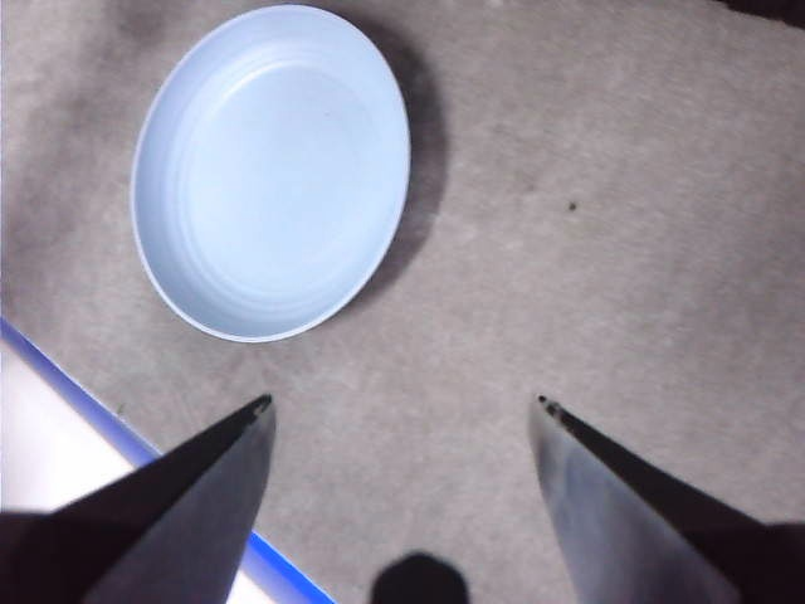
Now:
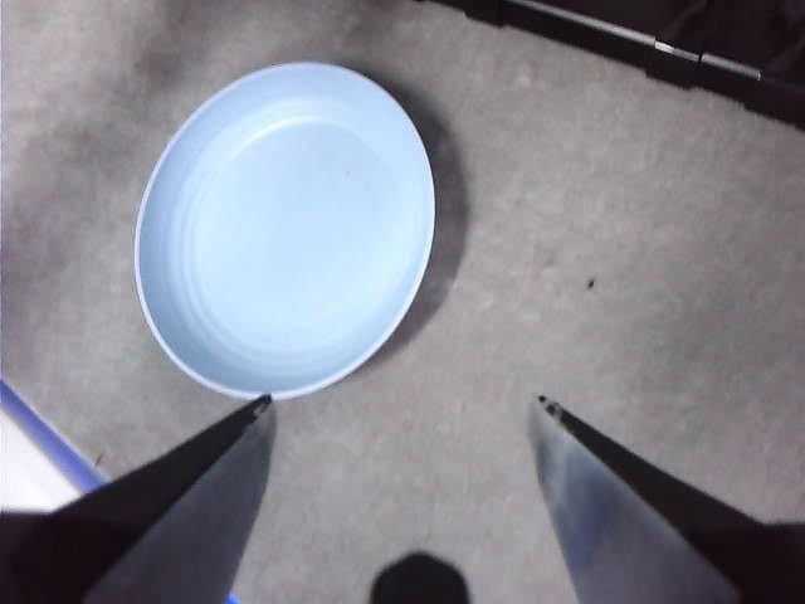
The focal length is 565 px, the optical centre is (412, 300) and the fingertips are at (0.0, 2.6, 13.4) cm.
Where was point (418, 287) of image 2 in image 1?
[397, 227]
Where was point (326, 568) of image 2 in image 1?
[333, 496]
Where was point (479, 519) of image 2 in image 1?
[473, 443]
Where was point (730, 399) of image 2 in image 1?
[719, 312]
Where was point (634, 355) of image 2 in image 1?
[619, 275]
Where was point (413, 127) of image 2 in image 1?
[383, 60]
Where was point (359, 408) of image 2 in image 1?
[353, 346]
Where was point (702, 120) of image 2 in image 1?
[680, 24]
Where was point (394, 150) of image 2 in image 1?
[370, 88]
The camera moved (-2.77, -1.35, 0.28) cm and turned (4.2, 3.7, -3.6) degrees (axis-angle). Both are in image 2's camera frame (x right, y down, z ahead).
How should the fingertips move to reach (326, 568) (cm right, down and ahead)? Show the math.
Same point in image 1: (333, 496)
Lens distortion: small
Corrected for the turn = (333, 496) rotated by (-4.2, -3.7, 3.6) degrees = (279, 540)
Shift in x = 279 − 326 = -47 px
Pixels from centre = 279 − 412 = -133 px
Depth = (focal length × move right − pixels from centre × move ahead) ÷ shift = (565 × (-2.77) − (-133) × 0.28) ÷ (-47) = (-1565.05 − (-37.24)) ÷ (-47) = -1527.81 ÷ (-47) = 32.5 cm
Right of the camera ≈ -4.9 cm
Down from the camera ≈ 15.3 cm
Offset = (right, down, depth) − fingertips = (-4.9, 15.3, 32.5) − (0.0, 2.6, 13.4) = (-4.9, 12.7, 19.1) cm
Between the fingers? no
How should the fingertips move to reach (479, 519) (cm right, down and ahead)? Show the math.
Same point in image 1: (473, 443)
Lens distortion: small
Corrected for the turn = (473, 443) rotated by (-4.2, -3.7, 3.6) degrees = (427, 490)
Shift in x = 427 − 479 = -52 px
Pixels from centre = 427 − 412 = 15 px
Depth = (focal length × move right − pixels from centre × move ahead) ÷ shift = (565 × (-2.77) − 15 × 0.28) ÷ (-52) = (-1565.05 − 4.2) ÷ (-52) = -1569.25 ÷ (-52) = 30.2 cm
Right of the camera = (x − centre x) × depth ÷ focal length = (479 − 412) × 30.2 ÷ 565 = 3.6 cm
Down from the camera = (y − centre y) × depth ÷ focal length = (519 − 300) × 30.2 ÷ 565 = 11.7 cm
Offset = (right, down, depth) − fingertips = (3.6, 11.7, 30.2) − (0.0, 2.6, 13.4) = (3.6, 9.1, 16.8) cm
Between the fingers? no
